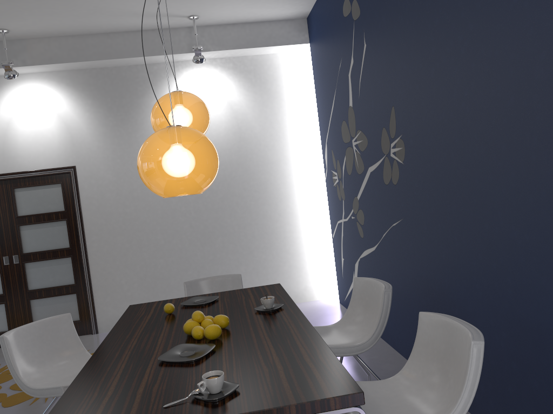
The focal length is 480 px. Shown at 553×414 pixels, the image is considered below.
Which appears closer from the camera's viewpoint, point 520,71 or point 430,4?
point 520,71

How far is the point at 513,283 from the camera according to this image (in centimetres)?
233

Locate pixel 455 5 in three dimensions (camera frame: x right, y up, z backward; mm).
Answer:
(947, 1066, -2532)

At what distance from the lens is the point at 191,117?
2.78m

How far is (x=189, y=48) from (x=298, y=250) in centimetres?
280

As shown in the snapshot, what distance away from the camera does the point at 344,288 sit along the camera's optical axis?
5607 mm

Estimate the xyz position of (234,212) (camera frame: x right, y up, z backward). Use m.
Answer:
(-0.53, -0.07, -6.03)

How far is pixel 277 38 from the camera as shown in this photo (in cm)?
575

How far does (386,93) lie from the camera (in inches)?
142

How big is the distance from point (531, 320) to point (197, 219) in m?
4.34

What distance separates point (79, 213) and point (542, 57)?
5.20m

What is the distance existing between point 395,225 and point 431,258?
24.1 inches

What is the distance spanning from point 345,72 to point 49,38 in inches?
133

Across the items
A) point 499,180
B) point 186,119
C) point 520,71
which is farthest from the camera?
point 186,119

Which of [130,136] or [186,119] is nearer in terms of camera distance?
[186,119]

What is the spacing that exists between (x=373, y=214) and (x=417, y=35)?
1.70 metres

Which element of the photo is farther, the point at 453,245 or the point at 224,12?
the point at 224,12

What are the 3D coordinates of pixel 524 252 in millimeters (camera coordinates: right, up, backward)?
(1148, -211, -2215)

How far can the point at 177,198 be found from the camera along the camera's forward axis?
5.93 metres

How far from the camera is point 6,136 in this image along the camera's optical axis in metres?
5.65

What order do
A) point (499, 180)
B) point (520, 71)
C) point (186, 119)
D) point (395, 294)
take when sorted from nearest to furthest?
point (520, 71) → point (499, 180) → point (186, 119) → point (395, 294)

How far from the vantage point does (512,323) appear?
2.38 m

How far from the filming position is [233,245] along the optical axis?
238 inches
